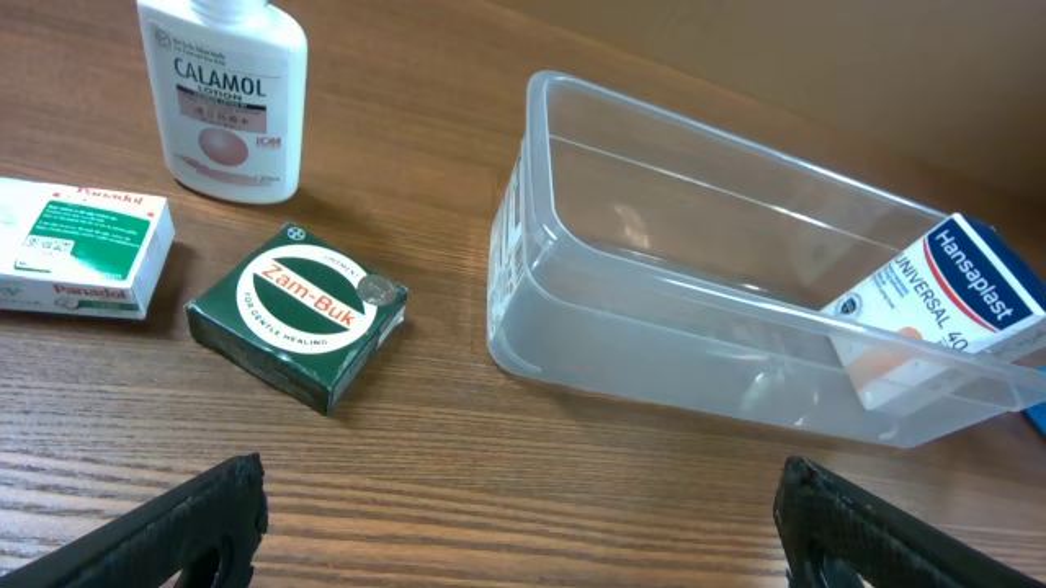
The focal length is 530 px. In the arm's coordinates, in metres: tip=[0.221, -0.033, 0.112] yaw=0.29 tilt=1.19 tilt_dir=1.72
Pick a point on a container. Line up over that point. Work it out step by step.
Container: pixel (687, 294)
Going straight down, the gripper lands: below the picture
Offset right in the picture ≈ 0.082 m
Offset up in the picture ≈ 0.099 m
Picture right, in the arm's axes = (cos(yaw), sin(yaw)) = (cos(0.29), sin(0.29)) = (0.958, 0.286)
Picture up, in the arm's axes = (-sin(yaw), cos(yaw)) = (-0.286, 0.958)
Move = offset right * picture right + offset up * picture up = 0.082 * (0.958, 0.286) + 0.099 * (-0.286, 0.958) = (0.050, 0.118) m
Goal = tip + move = (0.221, -0.033) + (0.050, 0.118) = (0.271, 0.085) m
Length of the move = sqrt(0.050^2 + 0.118^2) = 0.128 m
Lined up before the move (within 0.02 m)? 0.128 >= 0.02, so no
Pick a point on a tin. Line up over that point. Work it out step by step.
Tin: pixel (298, 316)
Going straight down, the gripper lands: below the picture
Offset right in the picture ≈ -0.060 m
Offset up in the picture ≈ 0.097 m
Picture right, in the arm's axes = (cos(yaw), sin(yaw)) = (cos(0.29), sin(0.29)) = (0.958, 0.286)
Picture up, in the arm's axes = (-sin(yaw), cos(yaw)) = (-0.286, 0.958)
Move = offset right * picture right + offset up * picture up = -0.060 * (0.958, 0.286) + 0.097 * (-0.286, 0.958) = (-0.085, 0.076) m
Goal = tip + move = (0.221, -0.033) + (-0.085, 0.076) = (0.136, 0.043) m
Length of the move = sqrt((-0.085)^2 + 0.076^2) = 0.114 m
Lined up before the move (within 0.02 m)? 0.114 >= 0.02, so no
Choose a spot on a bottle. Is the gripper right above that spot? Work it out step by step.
Bottle: pixel (223, 90)
Going straight down, the gripper lands: below the picture
Offset right in the picture ≈ -0.113 m
Offset up in the picture ≈ 0.171 m
Picture right, in the arm's axes = (cos(yaw), sin(yaw)) = (cos(0.29), sin(0.29)) = (0.958, 0.286)
Picture up, in the arm's axes = (-sin(yaw), cos(yaw)) = (-0.286, 0.958)
Move = offset right * picture right + offset up * picture up = -0.113 * (0.958, 0.286) + 0.171 * (-0.286, 0.958) = (-0.157, 0.132) m
Goal = tip + move = (0.221, -0.033) + (-0.157, 0.132) = (0.064, 0.099) m
Length of the move = sqrt((-0.157)^2 + 0.132^2) = 0.205 m
Lined up (within 0.02 m)? 0.205 >= 0.02, so no
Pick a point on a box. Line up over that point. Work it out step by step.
Box: pixel (950, 304)
Going straight down, the gripper lands: below the picture
Offset right in the picture ≈ 0.294 m
Offset up in the picture ≈ 0.169 m
Picture right, in the arm's axes = (cos(yaw), sin(yaw)) = (cos(0.29), sin(0.29)) = (0.958, 0.286)
Picture up, in the arm's axes = (-sin(yaw), cos(yaw)) = (-0.286, 0.958)
Move = offset right * picture right + offset up * picture up = 0.294 * (0.958, 0.286) + 0.169 * (-0.286, 0.958) = (0.233, 0.246) m
Goal = tip + move = (0.221, -0.033) + (0.233, 0.246) = (0.454, 0.213) m
Length of the move = sqrt(0.233^2 + 0.246^2) = 0.339 m
Lined up before the move (within 0.02 m)? 0.339 >= 0.02, so no
